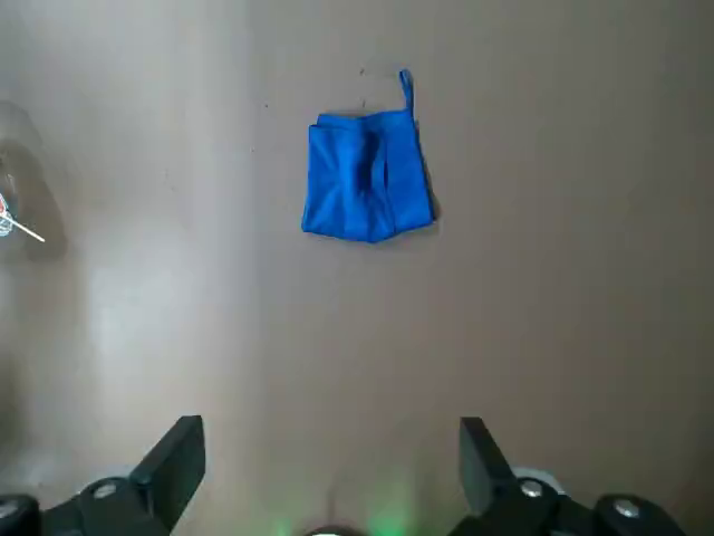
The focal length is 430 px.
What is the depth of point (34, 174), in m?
0.54
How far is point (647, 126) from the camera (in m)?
0.53
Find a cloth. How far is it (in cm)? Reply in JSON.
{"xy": [368, 190], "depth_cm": 53.1}
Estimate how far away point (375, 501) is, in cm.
66.5
